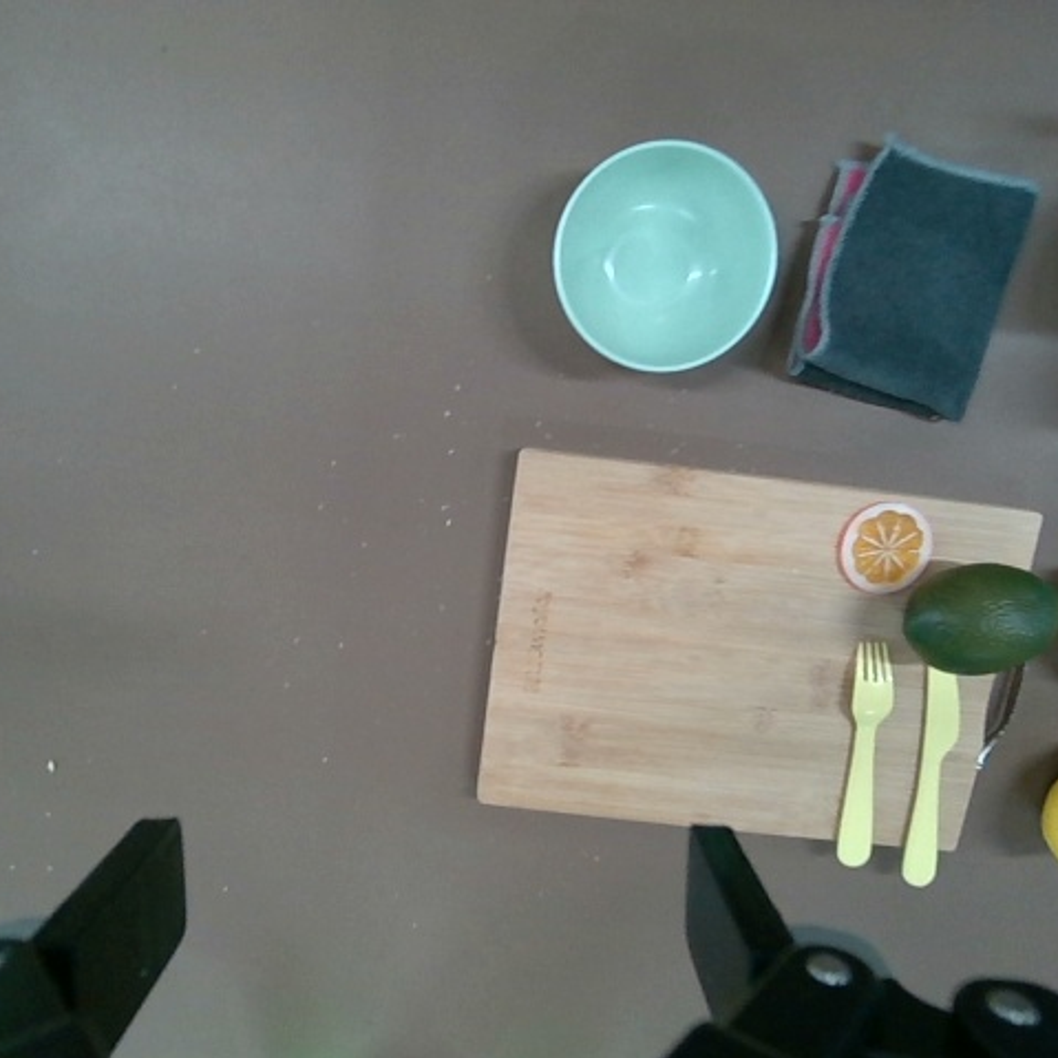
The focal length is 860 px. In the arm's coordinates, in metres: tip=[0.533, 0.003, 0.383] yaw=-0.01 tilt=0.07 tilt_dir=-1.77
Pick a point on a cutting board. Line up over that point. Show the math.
Cutting board: pixel (679, 628)
Where the gripper would land: (485, 514)
Error right in the image ≈ 0.123 m
Error up in the image ≈ -0.072 m
Image right, in the arm's axes = (cos(yaw), sin(yaw)) = (cos(-0.01), sin(-0.01)) = (1.000, -0.010)
Image up, in the arm's axes = (-sin(yaw), cos(yaw)) = (0.010, 1.000)
Move = error right × image right + error up × image up = 0.123 × (1.000, -0.010) + (-0.072) × (0.010, 1.000) = (0.122, -0.073) m
New position = tip + move = (0.533, 0.003) + (0.122, -0.073) = (0.655, -0.070) m
Distance to move = √(0.122² + (-0.073)²) = 0.142 m
Lined up already (within 0.02 m)? 0.142 ≥ 0.02, so no
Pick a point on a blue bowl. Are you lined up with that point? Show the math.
Blue bowl: pixel (663, 244)
Where the gripper would land: (485, 514)
Error right in the image ≈ 0.106 m
Error up in the image ≈ 0.161 m
Image right, in the arm's axes = (cos(yaw), sin(yaw)) = (cos(-0.01), sin(-0.01)) = (1.000, -0.010)
Image up, in the arm's axes = (-sin(yaw), cos(yaw)) = (0.010, 1.000)
Move = error right × image right + error up × image up = 0.106 × (1.000, -0.010) + 0.161 × (0.010, 1.000) = (0.108, 0.160) m
New position = tip + move = (0.533, 0.003) + (0.108, 0.160) = (0.641, 0.163) m
Distance to move = √(0.108² + 0.160²) = 0.193 m
Lined up (within 0.02 m)? 0.193 ≥ 0.02, so no
